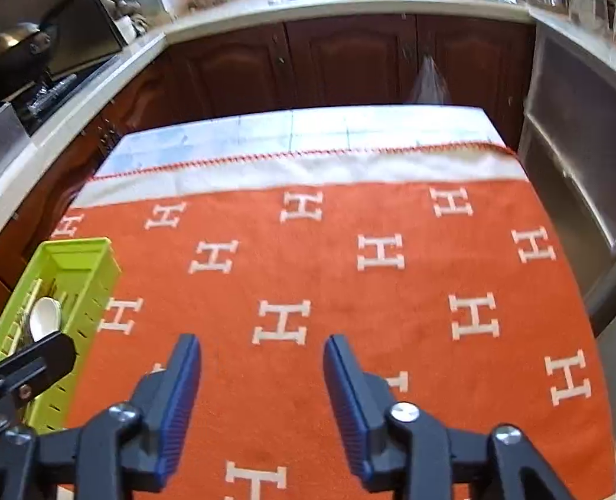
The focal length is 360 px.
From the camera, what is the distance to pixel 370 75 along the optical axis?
3.137 feet

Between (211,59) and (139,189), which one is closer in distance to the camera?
(139,189)

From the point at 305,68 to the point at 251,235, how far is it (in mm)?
753

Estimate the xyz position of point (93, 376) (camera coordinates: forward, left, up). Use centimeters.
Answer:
(29.2, 20.6, -12.5)

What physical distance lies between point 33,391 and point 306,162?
424 mm

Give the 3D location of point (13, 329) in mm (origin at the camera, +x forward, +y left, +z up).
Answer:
(301, 329, -92)

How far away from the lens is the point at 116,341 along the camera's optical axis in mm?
318

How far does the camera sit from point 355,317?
31.3 centimetres

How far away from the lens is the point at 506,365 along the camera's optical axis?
26.2cm

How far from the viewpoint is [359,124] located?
0.531 m

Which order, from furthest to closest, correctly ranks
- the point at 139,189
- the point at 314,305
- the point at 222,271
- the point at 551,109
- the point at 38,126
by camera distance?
the point at 551,109
the point at 38,126
the point at 139,189
the point at 222,271
the point at 314,305

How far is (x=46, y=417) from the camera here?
0.764ft

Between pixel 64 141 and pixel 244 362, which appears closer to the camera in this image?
pixel 244 362

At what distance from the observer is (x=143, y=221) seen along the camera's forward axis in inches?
17.15

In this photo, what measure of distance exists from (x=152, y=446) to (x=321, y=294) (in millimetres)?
271

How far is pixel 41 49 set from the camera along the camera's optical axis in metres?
0.543

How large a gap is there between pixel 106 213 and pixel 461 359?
48.0 centimetres

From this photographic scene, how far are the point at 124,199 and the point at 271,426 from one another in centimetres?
38.6

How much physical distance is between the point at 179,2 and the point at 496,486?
4.658 ft

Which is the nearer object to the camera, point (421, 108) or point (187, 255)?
point (187, 255)

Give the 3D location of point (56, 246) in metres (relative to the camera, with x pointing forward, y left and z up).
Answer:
(0.366, 0.306, 0.004)

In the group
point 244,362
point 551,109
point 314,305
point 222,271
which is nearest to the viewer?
point 244,362

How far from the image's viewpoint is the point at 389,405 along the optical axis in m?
0.085
